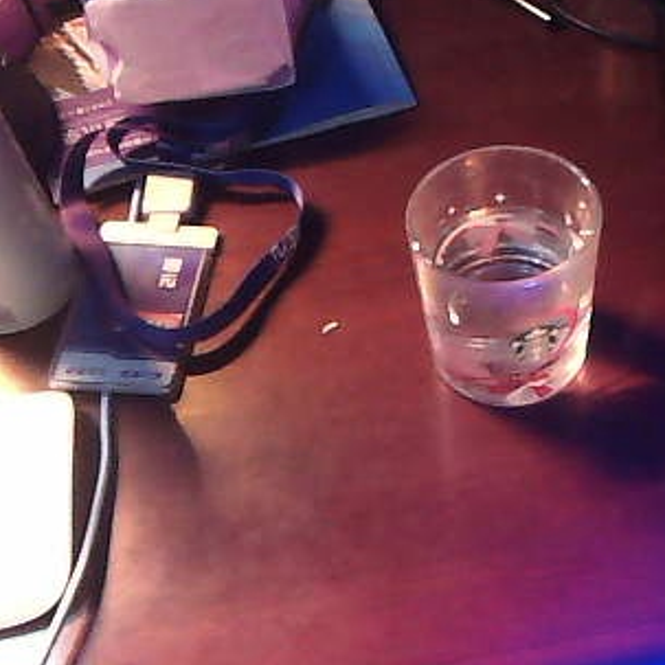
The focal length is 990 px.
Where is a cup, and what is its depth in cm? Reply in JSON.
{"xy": [503, 275], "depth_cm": 41.5}
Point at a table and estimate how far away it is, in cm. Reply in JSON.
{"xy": [411, 549], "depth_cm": 41.1}
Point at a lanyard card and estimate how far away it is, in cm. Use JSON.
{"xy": [148, 297], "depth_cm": 49.1}
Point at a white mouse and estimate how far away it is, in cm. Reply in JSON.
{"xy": [5, 505], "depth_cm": 42.4}
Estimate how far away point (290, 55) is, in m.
0.54
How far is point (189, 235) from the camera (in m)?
0.52
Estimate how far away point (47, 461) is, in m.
0.43
